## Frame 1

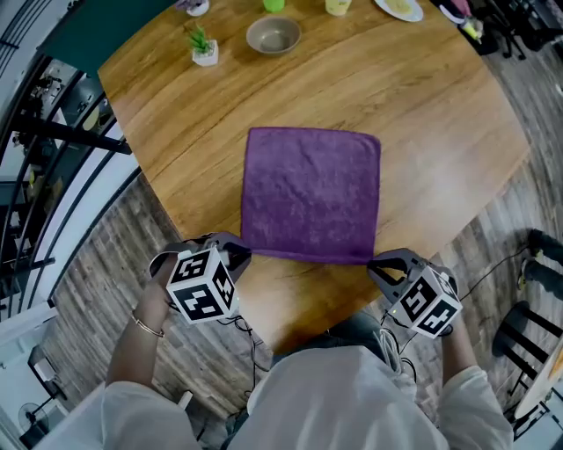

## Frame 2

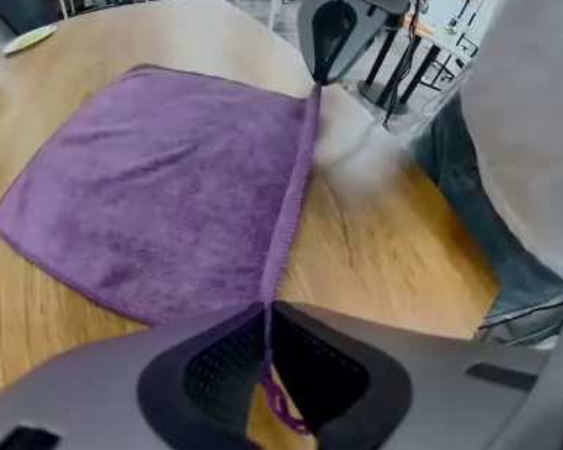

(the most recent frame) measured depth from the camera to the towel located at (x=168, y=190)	16.1 centimetres
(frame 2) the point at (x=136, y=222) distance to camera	14.4 centimetres
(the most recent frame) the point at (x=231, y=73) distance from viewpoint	25.9 centimetres
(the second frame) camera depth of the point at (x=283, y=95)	25.4 centimetres
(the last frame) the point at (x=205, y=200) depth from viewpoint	16.5 centimetres
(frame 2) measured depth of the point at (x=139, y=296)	12.5 centimetres
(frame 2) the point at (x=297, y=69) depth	30.4 centimetres
